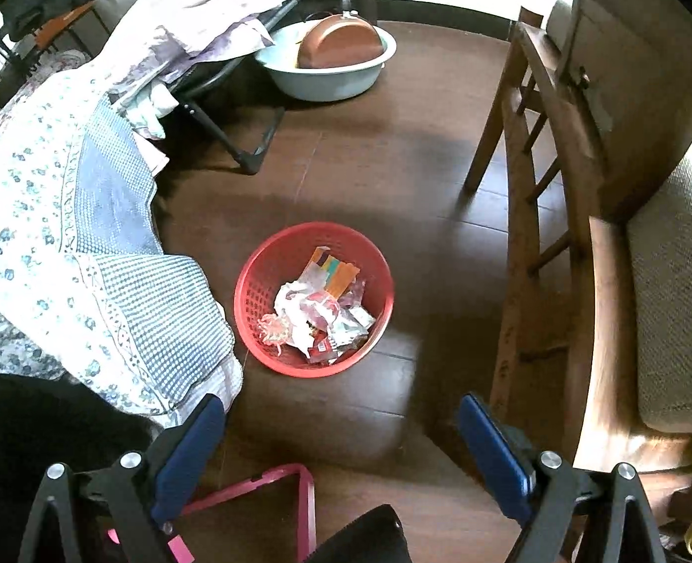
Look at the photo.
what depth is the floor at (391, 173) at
It's roughly 66.7 cm from the lens.
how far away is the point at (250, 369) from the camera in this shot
Somewhere near 54.8 cm.
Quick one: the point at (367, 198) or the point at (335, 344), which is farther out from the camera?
The farther one is the point at (367, 198).
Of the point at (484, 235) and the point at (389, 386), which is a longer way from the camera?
The point at (484, 235) is farther.
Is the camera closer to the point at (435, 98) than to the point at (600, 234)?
No
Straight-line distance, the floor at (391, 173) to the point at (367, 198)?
It comes to 9.1 cm.
